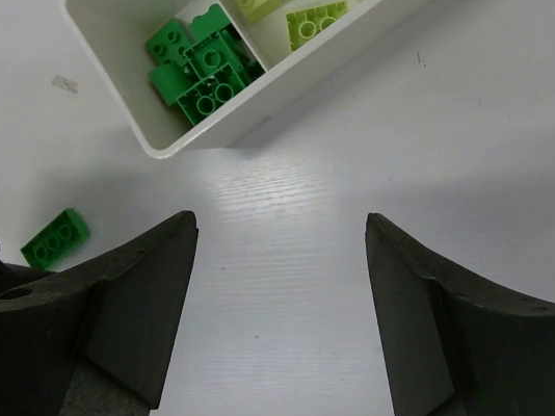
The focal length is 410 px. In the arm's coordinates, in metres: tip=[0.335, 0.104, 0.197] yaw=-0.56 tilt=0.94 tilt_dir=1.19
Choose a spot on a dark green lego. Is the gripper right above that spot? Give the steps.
Dark green lego: at (68, 232)
Where the gripper would land: (343, 205)
Gap right in the picture ≈ -0.249 m
Gap up in the picture ≈ -0.028 m
Picture right, in the arm's axes = (cos(yaw), sin(yaw)) = (cos(-0.56), sin(-0.56)) = (0.847, -0.531)
Picture up, in the arm's axes = (-sin(yaw), cos(yaw)) = (0.531, 0.847)
Move = gap right * picture right + gap up * picture up = -0.249 * (0.847, -0.531) + (-0.028) * (0.531, 0.847) = (-0.226, 0.109) m
Goal = tip + move = (0.335, 0.104) + (-0.226, 0.109) = (0.109, 0.213) m
Distance to move = sqrt((-0.226)^2 + 0.109^2) = 0.251 m
Lined up (within 0.02 m)? 0.251 >= 0.02, so no
